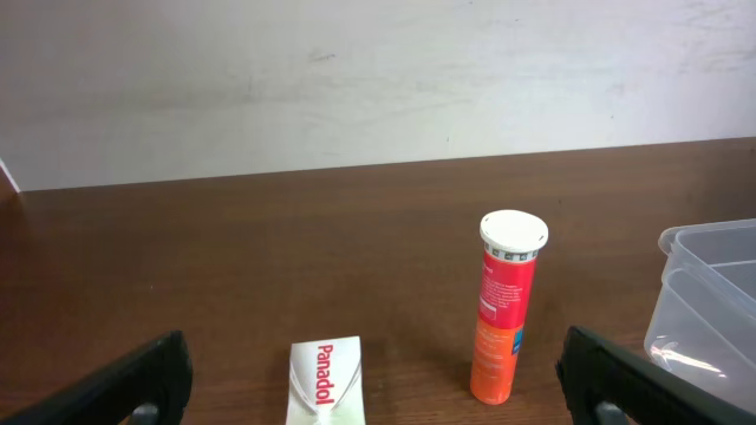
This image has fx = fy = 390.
### Which way must the white box at 324,360 move to reach the white cap at 513,230, left or right? Return JSON.
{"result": "right"}

### Take the white box at 324,360 as the reference point: in the frame, is the white cap at 513,230 up or down from it? Return JSON.
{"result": "up"}

